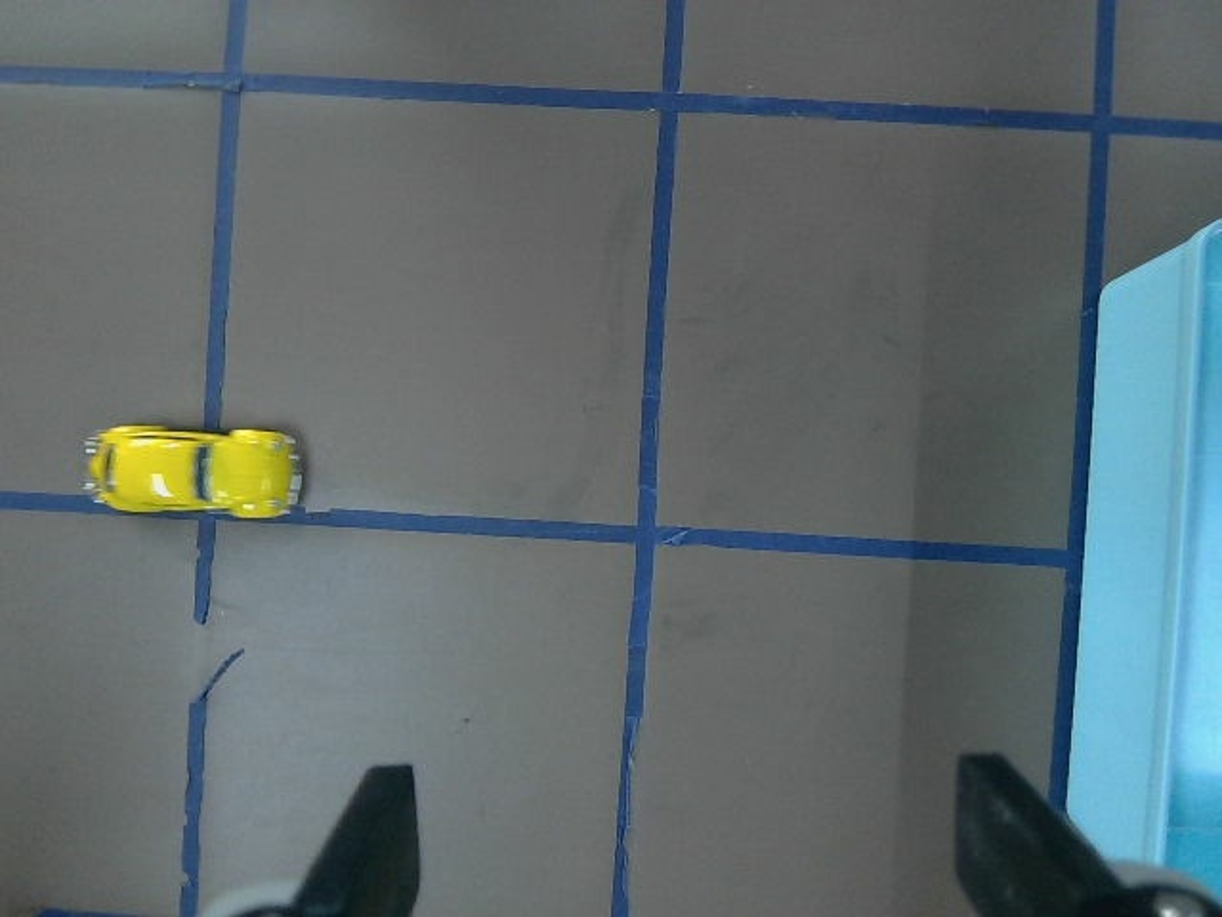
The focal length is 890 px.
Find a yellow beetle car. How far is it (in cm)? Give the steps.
Location: (146, 469)
Edge pixels: (89, 467), (301, 475)
Span in the image = √((301 - 89)² + (475 - 467)²) = 212 px
Real span ≈ 11.4 cm
Distance = focal length · real span / span in the image = 890 · 11.4 / 212 = 47.9 cm
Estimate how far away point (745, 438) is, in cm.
49.0
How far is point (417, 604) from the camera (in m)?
0.50
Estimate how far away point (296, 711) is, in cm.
49.8
